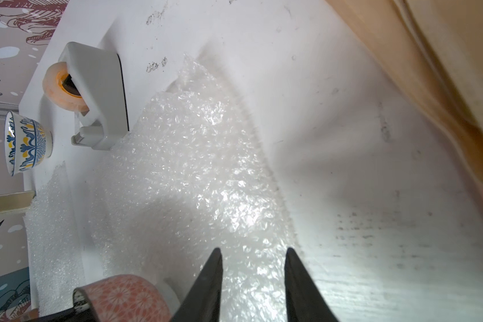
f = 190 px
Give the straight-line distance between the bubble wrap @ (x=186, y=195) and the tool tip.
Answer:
About 4.4 inches.
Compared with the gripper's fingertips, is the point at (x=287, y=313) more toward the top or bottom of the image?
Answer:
Bottom.
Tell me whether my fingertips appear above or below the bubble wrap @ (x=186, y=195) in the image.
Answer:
Below.
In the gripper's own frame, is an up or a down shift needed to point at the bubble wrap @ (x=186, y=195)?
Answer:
Down.
